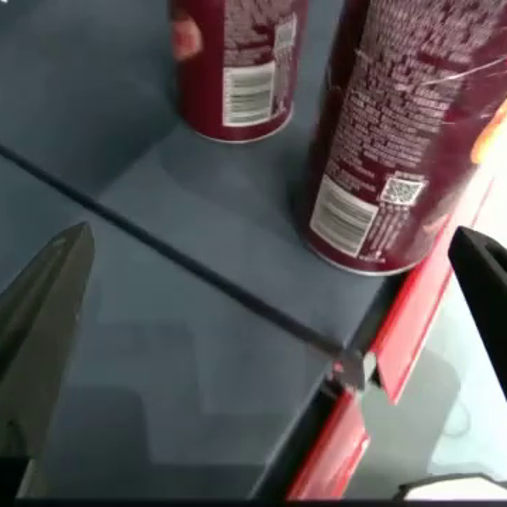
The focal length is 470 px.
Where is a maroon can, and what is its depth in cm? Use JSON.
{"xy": [235, 35], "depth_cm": 19.8}
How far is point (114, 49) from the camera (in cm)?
30.1
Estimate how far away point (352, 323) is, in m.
0.20
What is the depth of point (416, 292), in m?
0.21
